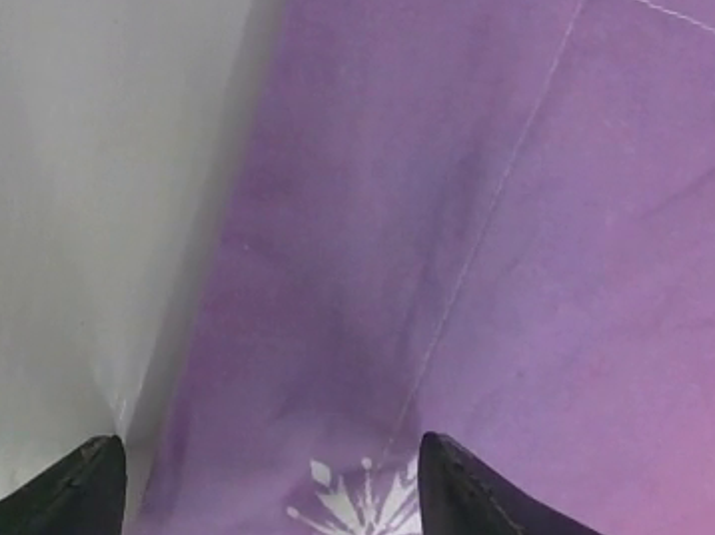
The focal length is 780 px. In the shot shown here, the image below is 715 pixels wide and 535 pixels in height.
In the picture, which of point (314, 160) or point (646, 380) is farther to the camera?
point (646, 380)

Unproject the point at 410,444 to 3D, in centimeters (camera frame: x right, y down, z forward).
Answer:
(1.1, 3.6, 15.9)

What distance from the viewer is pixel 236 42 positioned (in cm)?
12.6

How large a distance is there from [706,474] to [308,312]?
0.106 metres

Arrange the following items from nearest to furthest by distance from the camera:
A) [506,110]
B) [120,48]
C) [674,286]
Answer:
[120,48], [506,110], [674,286]

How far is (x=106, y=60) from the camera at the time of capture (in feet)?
0.398

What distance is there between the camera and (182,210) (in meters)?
0.132

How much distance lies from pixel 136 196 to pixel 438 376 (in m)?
0.068

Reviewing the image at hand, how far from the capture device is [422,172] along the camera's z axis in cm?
14.1

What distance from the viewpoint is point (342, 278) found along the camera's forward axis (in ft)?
0.470

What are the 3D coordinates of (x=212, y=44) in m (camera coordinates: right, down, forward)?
(-0.023, -0.035, 0.125)

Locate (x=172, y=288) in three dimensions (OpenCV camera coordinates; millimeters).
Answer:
(-32, 4, 135)

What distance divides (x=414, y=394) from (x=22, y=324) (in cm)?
7.5

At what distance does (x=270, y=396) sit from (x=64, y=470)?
0.140 ft

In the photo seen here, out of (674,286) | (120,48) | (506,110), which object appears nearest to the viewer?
(120,48)

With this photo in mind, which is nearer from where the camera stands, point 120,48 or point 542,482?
point 120,48

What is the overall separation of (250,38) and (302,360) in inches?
2.25

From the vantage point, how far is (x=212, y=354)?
0.140 m

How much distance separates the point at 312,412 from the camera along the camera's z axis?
150 mm

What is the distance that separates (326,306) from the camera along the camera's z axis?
144 mm

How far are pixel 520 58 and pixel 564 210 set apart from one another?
0.029 m

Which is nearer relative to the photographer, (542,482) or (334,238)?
(334,238)

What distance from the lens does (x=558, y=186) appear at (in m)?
0.150
